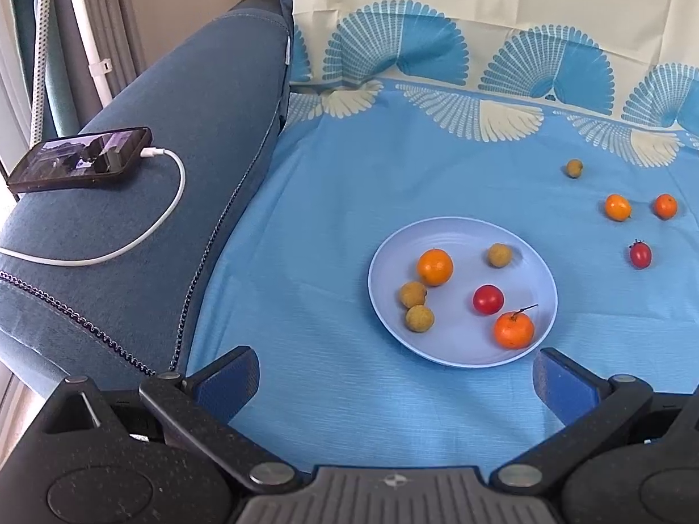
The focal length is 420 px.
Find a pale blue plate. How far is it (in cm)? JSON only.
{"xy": [530, 275], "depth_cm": 45.5}
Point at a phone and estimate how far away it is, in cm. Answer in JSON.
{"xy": [79, 159], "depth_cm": 30.3}
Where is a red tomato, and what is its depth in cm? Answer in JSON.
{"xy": [639, 253], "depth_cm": 48.0}
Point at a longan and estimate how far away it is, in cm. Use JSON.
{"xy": [575, 167], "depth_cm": 59.6}
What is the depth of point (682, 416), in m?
0.069
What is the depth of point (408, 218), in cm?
52.3
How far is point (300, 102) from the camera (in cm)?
69.4
